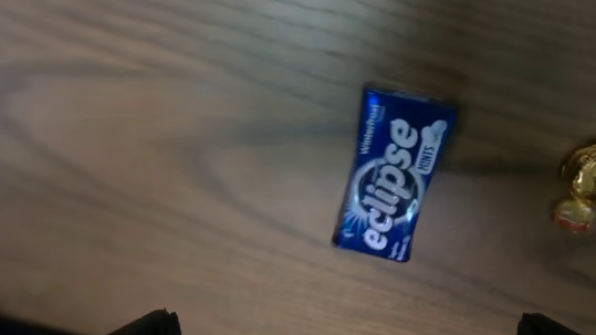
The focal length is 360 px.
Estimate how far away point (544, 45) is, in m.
0.145
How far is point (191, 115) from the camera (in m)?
0.177
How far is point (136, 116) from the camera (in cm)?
18.1
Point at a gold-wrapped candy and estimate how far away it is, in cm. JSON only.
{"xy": [593, 169], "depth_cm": 15.8}
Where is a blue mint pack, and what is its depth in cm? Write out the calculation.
Position in the image: (406, 122)
Endpoints: (354, 167), (429, 183)
Apparent size = √((429 - 354)² + (183 - 167)²) = 77 px
True size ≈ 3.5 cm
Depth = focal length × true size / apparent size = 360 × 3.5 / 77 = 16.4 cm
